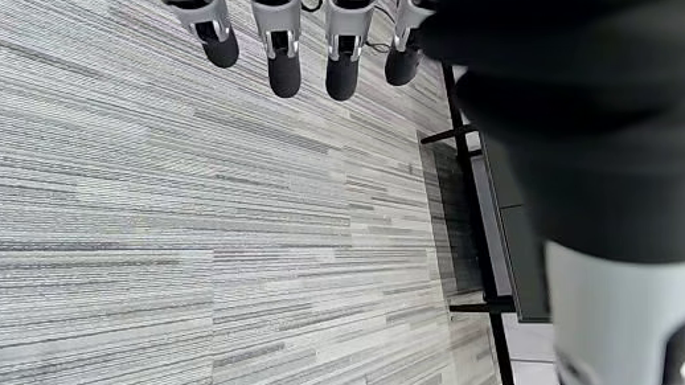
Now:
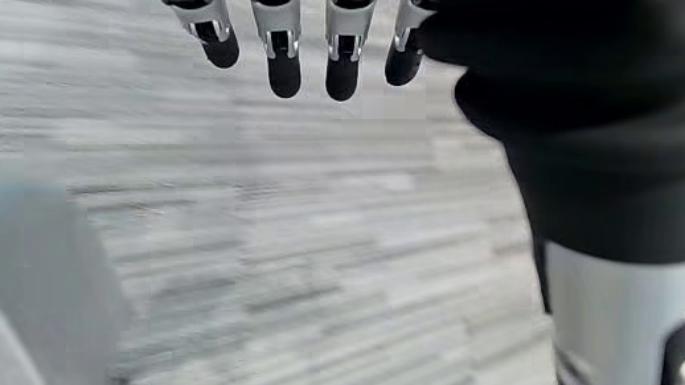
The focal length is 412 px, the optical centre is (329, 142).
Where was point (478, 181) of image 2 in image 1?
[385, 258]
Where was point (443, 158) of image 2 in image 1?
[362, 237]
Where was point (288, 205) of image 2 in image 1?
[250, 271]
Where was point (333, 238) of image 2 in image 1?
[282, 302]
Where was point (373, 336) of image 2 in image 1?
out of view
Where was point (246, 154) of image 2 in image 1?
[222, 224]
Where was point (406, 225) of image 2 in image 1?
[335, 293]
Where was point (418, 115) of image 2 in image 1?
[347, 200]
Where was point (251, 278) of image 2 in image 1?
[218, 336]
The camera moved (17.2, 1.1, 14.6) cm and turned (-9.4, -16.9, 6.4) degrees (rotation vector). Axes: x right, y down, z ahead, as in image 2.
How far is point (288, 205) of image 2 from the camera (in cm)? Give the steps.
Match in image 1: (250, 271)
Lens distortion: small
Corrected for the turn = (250, 271) rotated by (9.4, 16.9, -6.4) degrees = (384, 200)
Shift in x = 384 − 288 = 96 px
Pixels from centre = 384 − 329 = 55 px
Depth = (focal length × move right − pixels from centre × move ahead) ÷ shift = (412 × 17.2 − 55 × 14.6) ÷ 96 = (7086.4 − 803) ÷ 96 = 6283.4 ÷ 96 = 65.5 cm
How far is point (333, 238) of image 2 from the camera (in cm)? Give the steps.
Match in image 1: (282, 302)
Lens distortion: small
Corrected for the turn = (282, 302) rotated by (9.4, 16.9, -6.4) degrees = (418, 227)
Shift in x = 418 − 333 = 85 px
Pixels from centre = 418 − 329 = 89 px
Depth = (focal length × move right − pixels from centre × move ahead) ÷ shift = (412 × 17.2 − 89 × 14.6) ÷ 85 = (7086.4 − 1299.4) ÷ 85 = 5787 ÷ 85 = 68.1 cm
